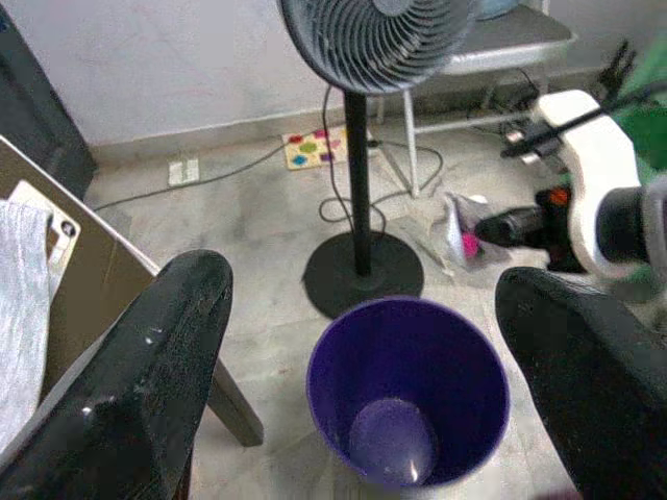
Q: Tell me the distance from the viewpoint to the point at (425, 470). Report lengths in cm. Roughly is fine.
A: Somewhere near 76 cm.
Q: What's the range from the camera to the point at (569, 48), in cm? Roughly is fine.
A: About 98 cm from the camera.
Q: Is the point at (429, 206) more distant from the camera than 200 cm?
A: nope
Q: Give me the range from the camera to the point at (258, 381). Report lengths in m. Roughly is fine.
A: Its depth is about 0.89 m.
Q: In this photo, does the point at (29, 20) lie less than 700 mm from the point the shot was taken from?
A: nope
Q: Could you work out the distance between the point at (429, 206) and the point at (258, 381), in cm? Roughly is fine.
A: About 64 cm, straight-line.
